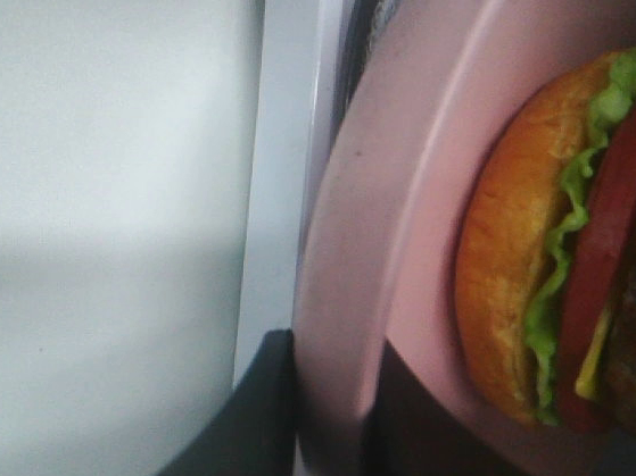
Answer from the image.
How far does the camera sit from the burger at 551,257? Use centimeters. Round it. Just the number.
14
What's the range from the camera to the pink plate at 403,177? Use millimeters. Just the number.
81
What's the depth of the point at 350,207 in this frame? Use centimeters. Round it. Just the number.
9
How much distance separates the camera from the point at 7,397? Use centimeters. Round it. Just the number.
16
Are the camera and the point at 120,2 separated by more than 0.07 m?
Yes
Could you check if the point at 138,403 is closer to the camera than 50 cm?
Yes
